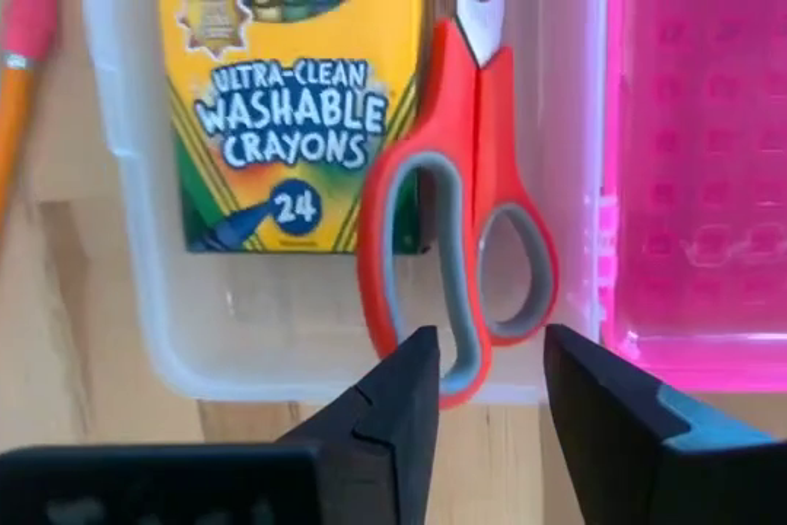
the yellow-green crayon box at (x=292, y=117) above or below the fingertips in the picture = above
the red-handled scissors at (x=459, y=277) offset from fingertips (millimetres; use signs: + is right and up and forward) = (-9, +6, +26)
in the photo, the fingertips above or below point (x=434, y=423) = above
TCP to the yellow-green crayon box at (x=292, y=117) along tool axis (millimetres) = 39
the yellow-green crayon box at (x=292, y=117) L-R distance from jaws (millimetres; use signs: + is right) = -55
